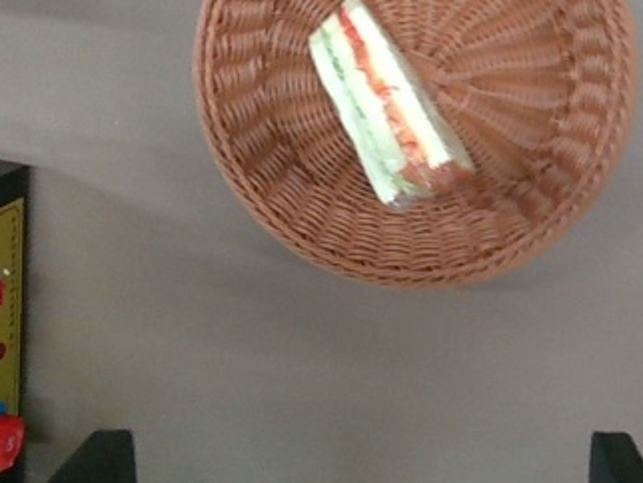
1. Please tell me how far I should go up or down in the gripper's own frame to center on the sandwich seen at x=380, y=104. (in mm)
Up: 55 mm.
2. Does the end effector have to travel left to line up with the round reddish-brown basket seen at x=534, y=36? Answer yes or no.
No.
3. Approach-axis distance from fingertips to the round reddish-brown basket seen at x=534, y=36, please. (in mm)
401 mm.
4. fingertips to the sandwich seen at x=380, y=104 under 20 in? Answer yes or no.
Yes.
